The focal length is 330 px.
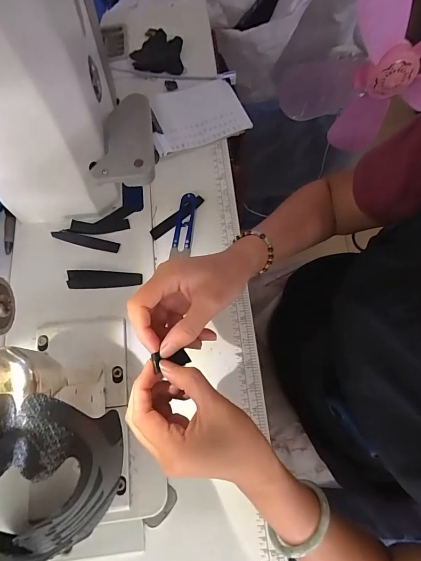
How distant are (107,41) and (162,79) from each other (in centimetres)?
12.9

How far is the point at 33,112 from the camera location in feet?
0.95

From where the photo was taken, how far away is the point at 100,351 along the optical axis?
383 mm

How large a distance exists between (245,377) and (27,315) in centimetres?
26.6

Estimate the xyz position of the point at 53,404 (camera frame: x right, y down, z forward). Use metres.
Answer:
(-0.103, 0.081, 0.216)

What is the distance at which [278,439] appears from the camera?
519 mm

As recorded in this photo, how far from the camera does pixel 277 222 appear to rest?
0.38 m

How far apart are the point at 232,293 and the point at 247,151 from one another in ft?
1.82

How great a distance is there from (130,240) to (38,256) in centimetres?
11.3

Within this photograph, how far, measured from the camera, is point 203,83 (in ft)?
1.64

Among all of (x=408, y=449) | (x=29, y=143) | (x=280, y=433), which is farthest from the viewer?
(x=280, y=433)

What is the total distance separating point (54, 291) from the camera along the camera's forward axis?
401mm

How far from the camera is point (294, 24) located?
45.0 centimetres

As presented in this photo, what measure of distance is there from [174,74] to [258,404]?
19.46 inches

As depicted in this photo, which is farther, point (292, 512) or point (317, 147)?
point (317, 147)

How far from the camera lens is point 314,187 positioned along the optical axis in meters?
0.41

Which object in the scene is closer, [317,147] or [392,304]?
[392,304]

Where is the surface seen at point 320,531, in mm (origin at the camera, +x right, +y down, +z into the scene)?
(89, 205, 269)

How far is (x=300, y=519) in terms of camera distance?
267 millimetres

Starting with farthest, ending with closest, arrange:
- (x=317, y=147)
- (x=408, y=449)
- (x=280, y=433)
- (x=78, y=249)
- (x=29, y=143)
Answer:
1. (x=317, y=147)
2. (x=280, y=433)
3. (x=78, y=249)
4. (x=29, y=143)
5. (x=408, y=449)

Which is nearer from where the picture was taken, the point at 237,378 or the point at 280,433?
the point at 237,378

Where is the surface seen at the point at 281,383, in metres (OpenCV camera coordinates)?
(0.116, 0.169, 0.541)

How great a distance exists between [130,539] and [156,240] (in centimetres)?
33.4
